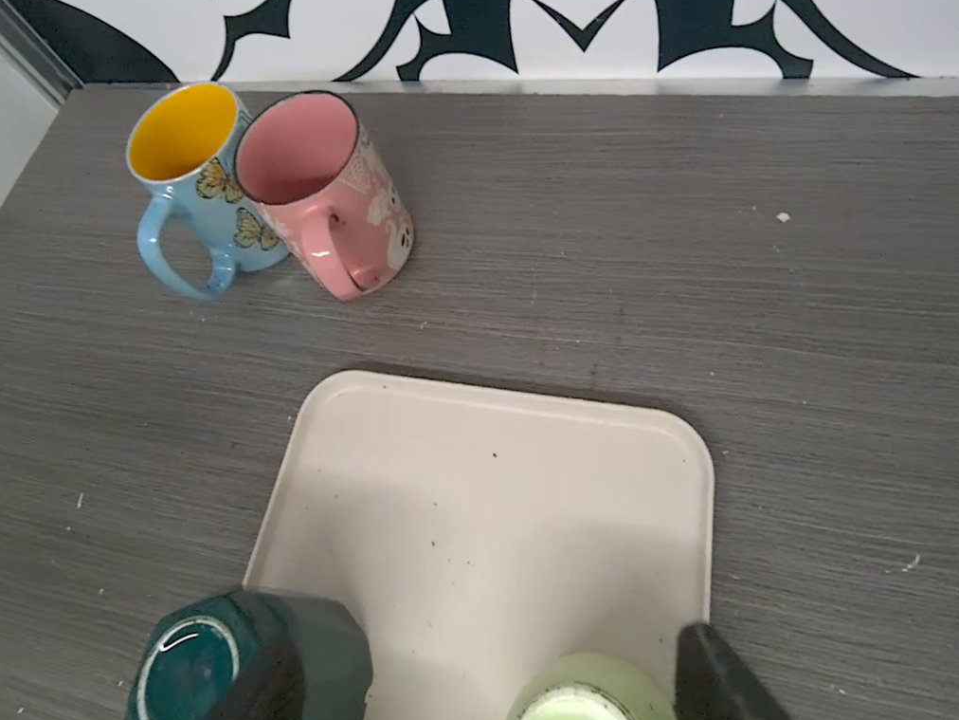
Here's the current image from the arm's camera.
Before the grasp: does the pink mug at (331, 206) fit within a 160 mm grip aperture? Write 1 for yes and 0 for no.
1
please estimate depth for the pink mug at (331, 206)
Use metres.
0.391 m.
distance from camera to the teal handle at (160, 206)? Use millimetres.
427 mm.
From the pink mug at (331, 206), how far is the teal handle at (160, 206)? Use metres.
0.127 m.
